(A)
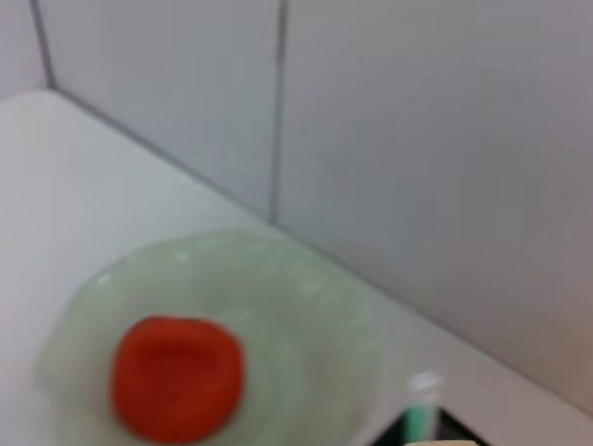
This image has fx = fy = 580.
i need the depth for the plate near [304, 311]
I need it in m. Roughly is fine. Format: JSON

{"result_m": 0.45}

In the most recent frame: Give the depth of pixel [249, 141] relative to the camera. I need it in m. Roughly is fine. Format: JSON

{"result_m": 0.54}

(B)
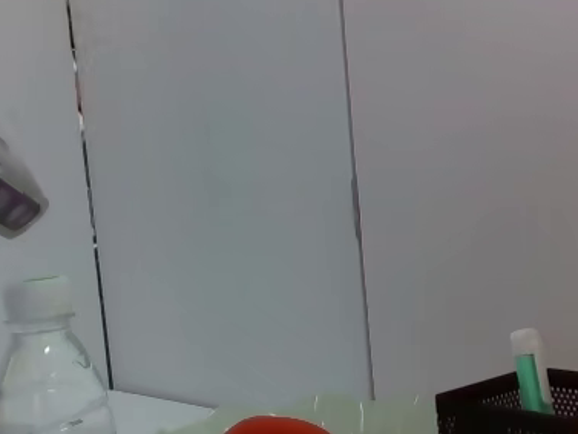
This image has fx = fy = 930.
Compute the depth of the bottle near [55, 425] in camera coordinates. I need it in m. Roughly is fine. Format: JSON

{"result_m": 0.42}

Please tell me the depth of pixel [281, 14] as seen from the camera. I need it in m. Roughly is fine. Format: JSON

{"result_m": 0.77}

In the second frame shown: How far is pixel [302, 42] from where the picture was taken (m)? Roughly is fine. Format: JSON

{"result_m": 0.76}

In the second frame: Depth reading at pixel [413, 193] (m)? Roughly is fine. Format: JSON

{"result_m": 0.69}

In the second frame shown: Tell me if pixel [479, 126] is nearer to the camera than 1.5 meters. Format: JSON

{"result": true}

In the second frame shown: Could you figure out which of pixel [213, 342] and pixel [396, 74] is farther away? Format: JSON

{"result": "pixel [213, 342]"}

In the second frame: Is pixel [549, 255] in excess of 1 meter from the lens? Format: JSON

{"result": false}

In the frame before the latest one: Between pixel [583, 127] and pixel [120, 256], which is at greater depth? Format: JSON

{"result": "pixel [120, 256]"}

